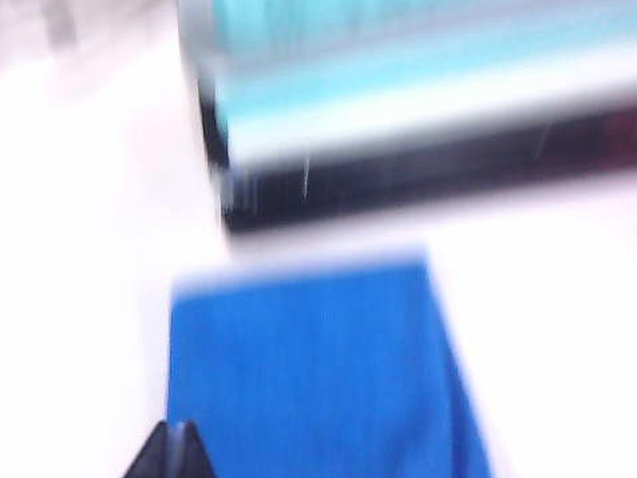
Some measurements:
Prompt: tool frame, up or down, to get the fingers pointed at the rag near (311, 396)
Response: down

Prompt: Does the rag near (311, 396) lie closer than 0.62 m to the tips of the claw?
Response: yes

